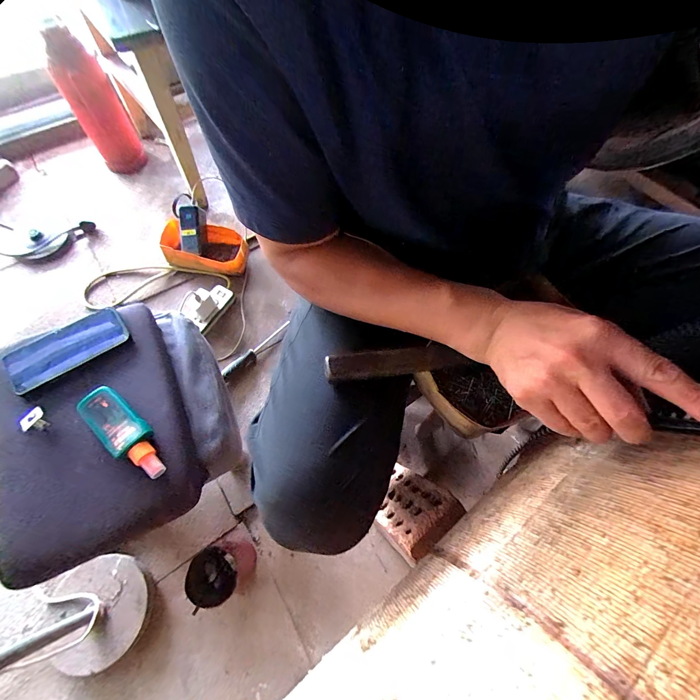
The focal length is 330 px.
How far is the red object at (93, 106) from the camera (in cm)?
92.9
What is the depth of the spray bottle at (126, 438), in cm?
45.9
